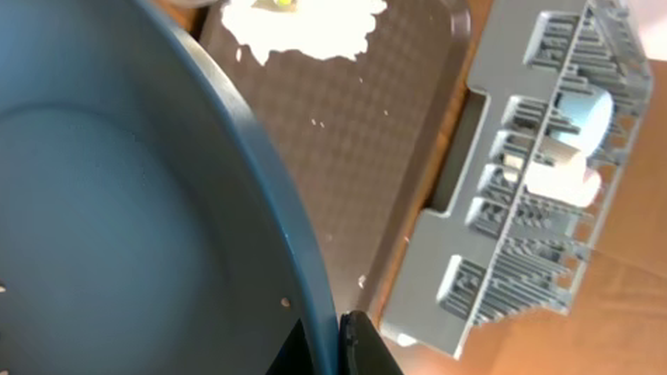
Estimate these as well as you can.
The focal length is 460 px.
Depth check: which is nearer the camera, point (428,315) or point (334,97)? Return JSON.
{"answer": "point (334,97)"}
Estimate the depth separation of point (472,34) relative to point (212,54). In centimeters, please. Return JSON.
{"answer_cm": 22.7}
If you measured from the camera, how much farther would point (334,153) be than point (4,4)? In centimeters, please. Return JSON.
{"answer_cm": 29.7}
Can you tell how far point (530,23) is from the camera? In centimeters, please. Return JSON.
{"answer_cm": 49.8}
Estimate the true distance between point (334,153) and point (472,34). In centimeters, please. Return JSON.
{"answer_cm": 24.0}
